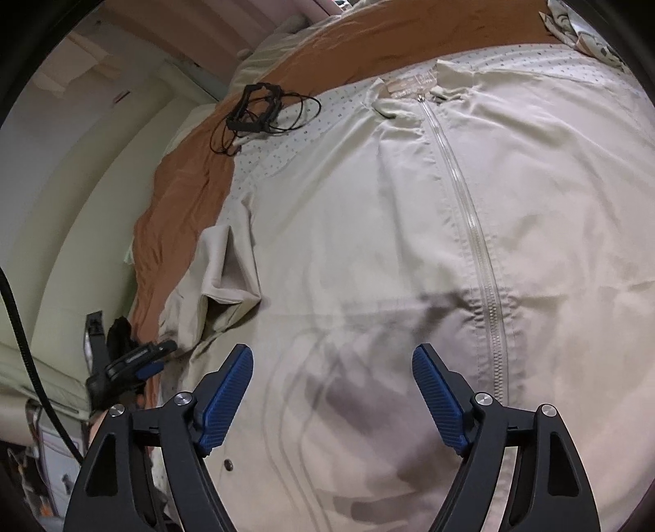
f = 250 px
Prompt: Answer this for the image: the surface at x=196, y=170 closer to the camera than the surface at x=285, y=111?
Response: no

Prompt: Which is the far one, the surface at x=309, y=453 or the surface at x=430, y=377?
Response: the surface at x=309, y=453

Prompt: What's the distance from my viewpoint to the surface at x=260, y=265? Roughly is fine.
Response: 317 mm

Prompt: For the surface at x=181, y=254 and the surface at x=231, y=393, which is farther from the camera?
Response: the surface at x=181, y=254

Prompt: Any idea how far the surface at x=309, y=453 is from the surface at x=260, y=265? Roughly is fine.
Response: 231 mm

